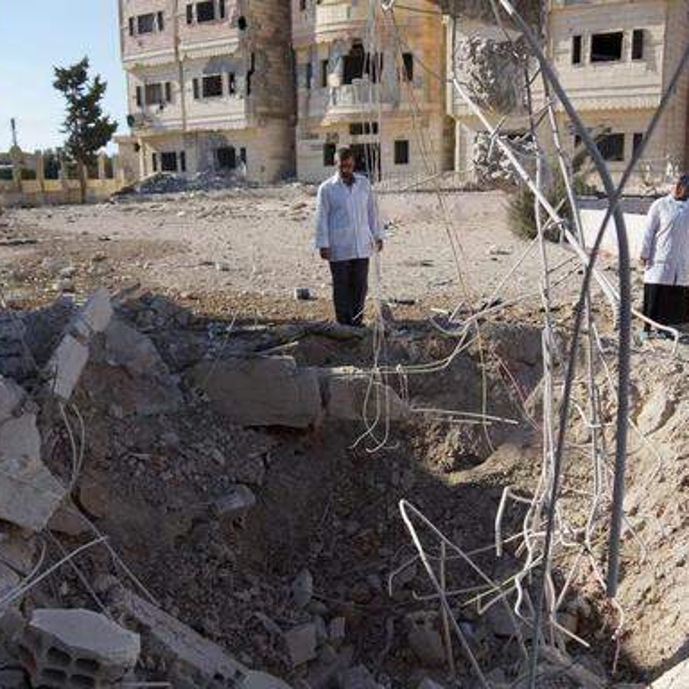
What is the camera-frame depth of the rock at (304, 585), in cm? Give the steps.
Opposite edges: (304, 568), (304, 607)
Real size parallel to the image plane: about 21.2 cm
Size in pixels = 607 - 568 = 39 px
Focal length: about 780 px
Distance from the camera = focal length * real size / size in pixels = 780 * 21.2 / 39 = 424.0 cm
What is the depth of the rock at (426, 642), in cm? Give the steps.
Opposite edges: (419, 611), (432, 666)
Real size parallel to the image plane: about 28.3 cm
Size in pixels = sqrt((432 - 419)^2 + (666 - 611)^2) = 57 px
Distance from the camera = focal length * real size / size in pixels = 780 * 28.3 / 57 = 387.3 cm
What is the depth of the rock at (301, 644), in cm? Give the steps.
Opposite edges: (301, 624), (301, 665)
Real size parallel to the image plane: about 20.2 cm
Size in pixels = 665 - 624 = 41 px
Distance from the camera = focal length * real size / size in pixels = 780 * 20.2 / 41 = 384.3 cm
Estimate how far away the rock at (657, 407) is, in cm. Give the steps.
Opposite edges: (668, 390), (640, 434)
Real size parallel to the image plane: about 30.4 cm
Size in pixels = sqrt((668 - 640)^2 + (434 - 390)^2) = 52 px
Distance from the camera = focal length * real size / size in pixels = 780 * 30.4 / 52 = 456.0 cm
